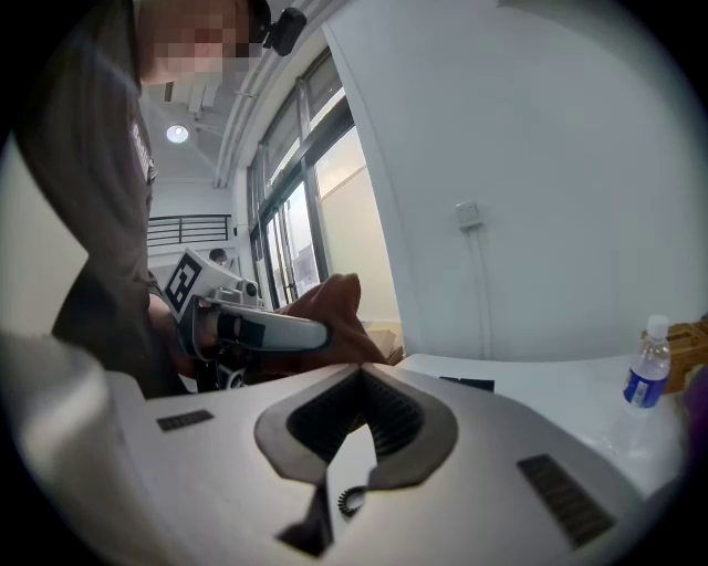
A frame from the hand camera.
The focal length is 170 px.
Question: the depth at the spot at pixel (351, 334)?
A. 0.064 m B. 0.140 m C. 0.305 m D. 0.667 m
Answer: B

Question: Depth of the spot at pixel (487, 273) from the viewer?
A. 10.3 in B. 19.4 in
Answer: B

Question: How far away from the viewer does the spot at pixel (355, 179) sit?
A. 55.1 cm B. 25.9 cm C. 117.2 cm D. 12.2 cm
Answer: C

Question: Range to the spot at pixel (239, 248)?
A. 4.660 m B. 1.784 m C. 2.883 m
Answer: C

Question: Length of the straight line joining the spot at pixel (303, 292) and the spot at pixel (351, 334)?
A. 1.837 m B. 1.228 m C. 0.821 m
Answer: A

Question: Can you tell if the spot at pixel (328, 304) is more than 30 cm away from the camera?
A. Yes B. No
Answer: B

